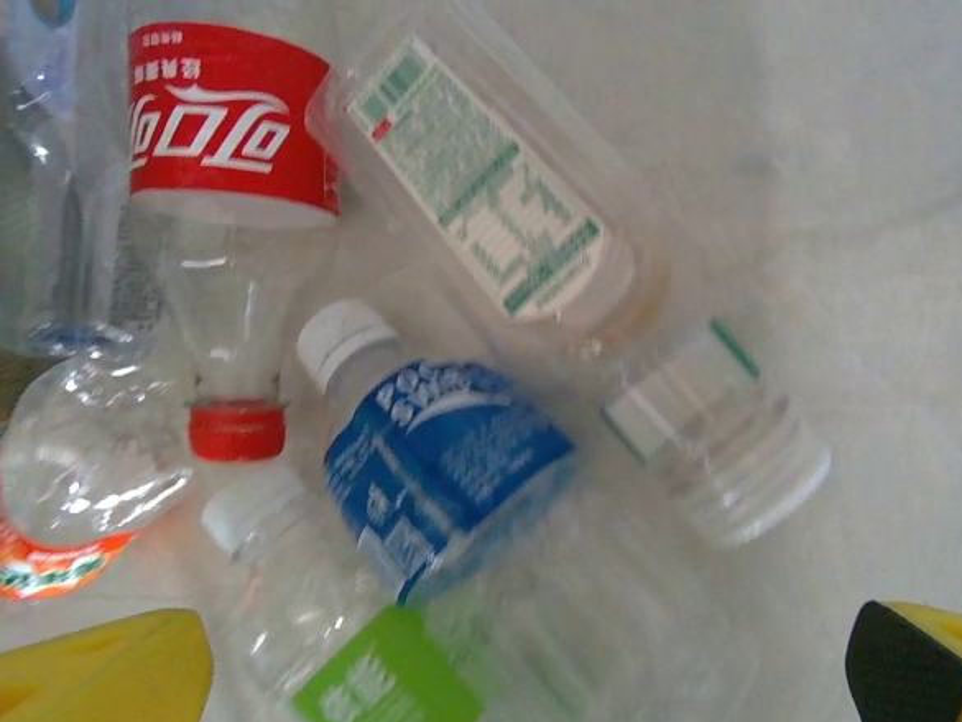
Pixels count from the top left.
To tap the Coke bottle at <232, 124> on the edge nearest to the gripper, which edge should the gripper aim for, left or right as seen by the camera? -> right
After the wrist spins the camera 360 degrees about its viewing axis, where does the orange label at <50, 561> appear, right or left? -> left
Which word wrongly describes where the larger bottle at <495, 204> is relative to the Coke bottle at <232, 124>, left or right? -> left
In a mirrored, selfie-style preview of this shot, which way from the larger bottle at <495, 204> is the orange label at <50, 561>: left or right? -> right
